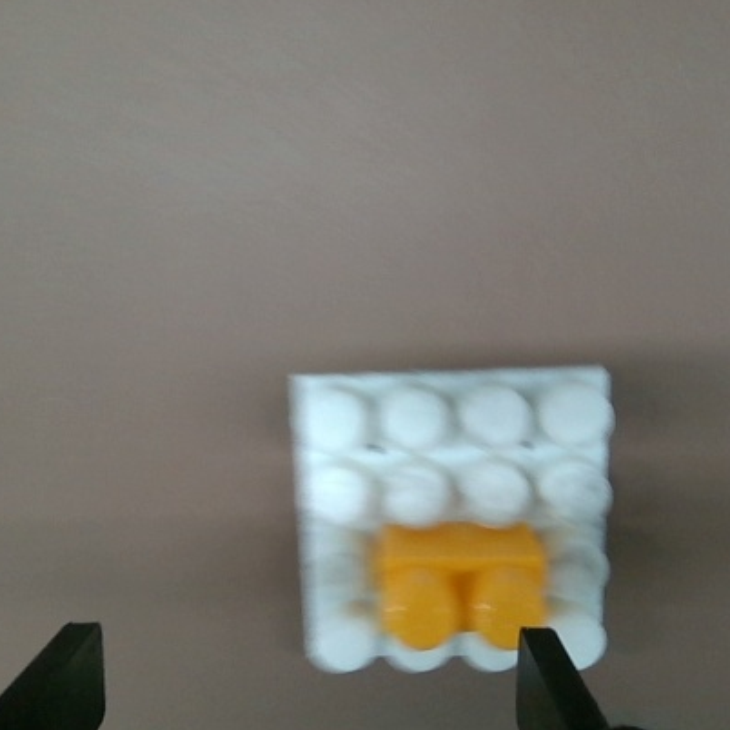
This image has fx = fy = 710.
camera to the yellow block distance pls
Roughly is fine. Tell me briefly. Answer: It's 26 centimetres away.
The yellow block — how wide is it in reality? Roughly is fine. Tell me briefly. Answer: About 4 centimetres across.
